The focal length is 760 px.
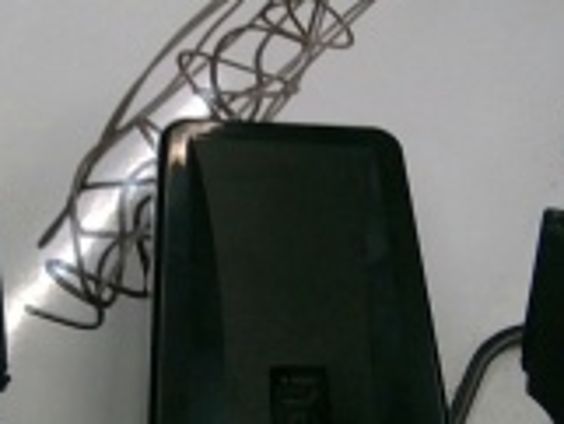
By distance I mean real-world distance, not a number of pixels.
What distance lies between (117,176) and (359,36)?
80mm

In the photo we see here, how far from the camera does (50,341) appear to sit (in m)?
0.152

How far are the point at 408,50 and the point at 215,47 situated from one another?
2.09 inches

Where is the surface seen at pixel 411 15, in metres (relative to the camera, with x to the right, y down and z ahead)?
(0.036, -0.056, 0.220)

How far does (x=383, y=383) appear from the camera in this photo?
0.423 feet

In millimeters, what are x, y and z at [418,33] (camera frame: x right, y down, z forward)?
(37, -50, 217)

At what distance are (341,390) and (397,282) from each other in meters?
0.024

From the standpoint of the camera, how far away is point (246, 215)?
14.1 cm

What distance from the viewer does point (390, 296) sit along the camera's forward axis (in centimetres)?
13.8

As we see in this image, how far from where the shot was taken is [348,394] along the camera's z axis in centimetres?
12.7

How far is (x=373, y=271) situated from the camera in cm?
14.0

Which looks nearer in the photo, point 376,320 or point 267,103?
point 376,320

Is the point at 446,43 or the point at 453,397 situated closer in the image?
the point at 453,397

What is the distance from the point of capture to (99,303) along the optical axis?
15.9 centimetres

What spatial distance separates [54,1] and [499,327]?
14.0cm

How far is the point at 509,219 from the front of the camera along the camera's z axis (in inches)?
7.40

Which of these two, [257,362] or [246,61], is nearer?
[257,362]

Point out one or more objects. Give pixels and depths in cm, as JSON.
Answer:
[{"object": "black eraser block", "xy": [299, 366], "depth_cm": 12.8}]
